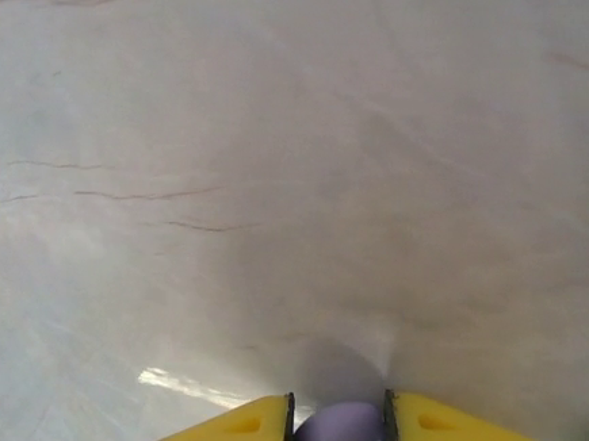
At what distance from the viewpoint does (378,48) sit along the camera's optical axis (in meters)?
0.069

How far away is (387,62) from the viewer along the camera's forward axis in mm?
69

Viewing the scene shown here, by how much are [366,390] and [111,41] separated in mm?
71

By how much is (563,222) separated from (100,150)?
0.073m

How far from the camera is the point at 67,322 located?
0.113m

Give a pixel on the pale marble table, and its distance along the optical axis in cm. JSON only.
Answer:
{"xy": [337, 102], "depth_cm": 7.4}

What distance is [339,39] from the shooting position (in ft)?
0.231

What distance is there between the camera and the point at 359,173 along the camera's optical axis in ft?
0.252

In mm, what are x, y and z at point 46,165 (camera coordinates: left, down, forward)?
(44, -10, 97)

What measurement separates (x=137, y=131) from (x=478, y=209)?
0.179ft

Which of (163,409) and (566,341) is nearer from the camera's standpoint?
(566,341)

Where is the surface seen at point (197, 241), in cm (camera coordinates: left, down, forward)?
(1.7, 0.4, 9.2)

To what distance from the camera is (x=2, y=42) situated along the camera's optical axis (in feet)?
0.295

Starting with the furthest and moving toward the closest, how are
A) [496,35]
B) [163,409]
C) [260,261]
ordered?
[163,409] → [260,261] → [496,35]

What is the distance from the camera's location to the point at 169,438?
7.5 centimetres

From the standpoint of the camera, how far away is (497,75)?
6.5 cm

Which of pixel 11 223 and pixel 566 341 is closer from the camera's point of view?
pixel 566 341

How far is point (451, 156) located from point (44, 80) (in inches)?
2.63
